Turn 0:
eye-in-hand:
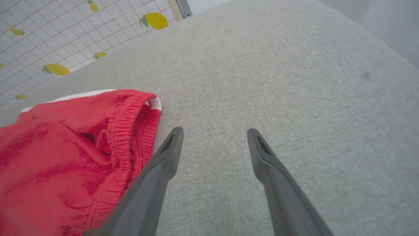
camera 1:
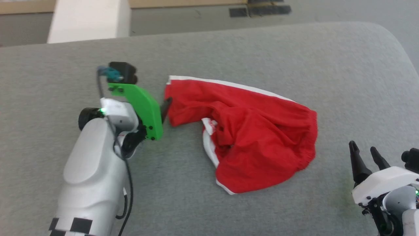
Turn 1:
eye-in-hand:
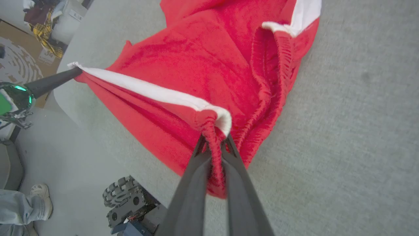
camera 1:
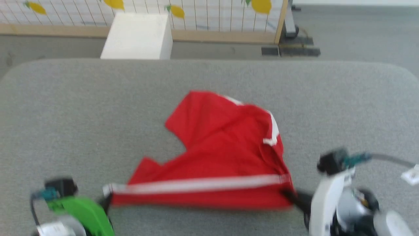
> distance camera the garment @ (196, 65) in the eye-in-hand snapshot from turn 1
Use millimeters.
Somewhere near 213mm.
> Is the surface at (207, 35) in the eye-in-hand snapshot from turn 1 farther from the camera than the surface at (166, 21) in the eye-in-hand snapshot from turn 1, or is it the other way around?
I'd go with the surface at (166, 21) in the eye-in-hand snapshot from turn 1.
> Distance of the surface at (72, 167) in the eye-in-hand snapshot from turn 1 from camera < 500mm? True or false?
False
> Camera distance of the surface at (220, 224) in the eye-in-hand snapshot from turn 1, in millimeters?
It's roughly 181mm from the lens.
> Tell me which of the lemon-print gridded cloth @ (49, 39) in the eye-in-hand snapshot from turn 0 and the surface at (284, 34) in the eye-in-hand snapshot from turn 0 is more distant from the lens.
The lemon-print gridded cloth @ (49, 39) in the eye-in-hand snapshot from turn 0 is more distant.
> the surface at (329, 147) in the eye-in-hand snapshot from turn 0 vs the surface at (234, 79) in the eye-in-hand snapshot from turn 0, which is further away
The surface at (234, 79) in the eye-in-hand snapshot from turn 0, it's more distant.
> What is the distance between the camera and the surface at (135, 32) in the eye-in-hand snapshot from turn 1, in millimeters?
Estimated at 310mm.
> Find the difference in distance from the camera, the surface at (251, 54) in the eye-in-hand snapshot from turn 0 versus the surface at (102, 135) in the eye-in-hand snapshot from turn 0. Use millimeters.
Around 51mm, I think.
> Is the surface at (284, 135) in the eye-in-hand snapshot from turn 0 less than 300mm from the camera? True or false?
True
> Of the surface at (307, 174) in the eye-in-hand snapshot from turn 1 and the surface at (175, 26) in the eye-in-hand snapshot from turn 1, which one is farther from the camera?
I think the surface at (175, 26) in the eye-in-hand snapshot from turn 1.
